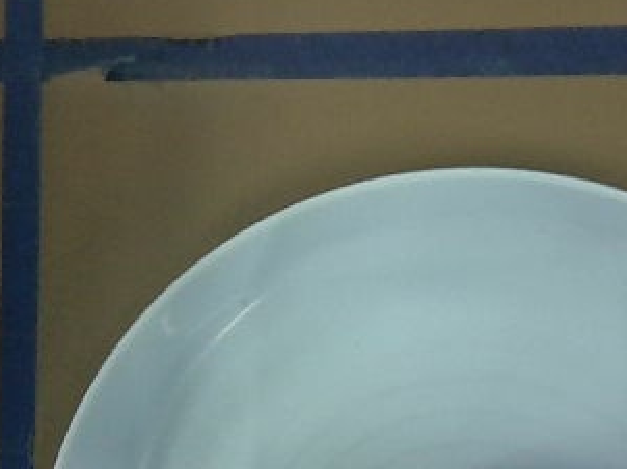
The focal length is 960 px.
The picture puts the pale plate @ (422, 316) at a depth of 7.9 inches.
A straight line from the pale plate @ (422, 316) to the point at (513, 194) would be 1.3 inches long.
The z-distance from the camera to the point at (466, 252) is 7.8 inches.
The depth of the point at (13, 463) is 9.1 inches.
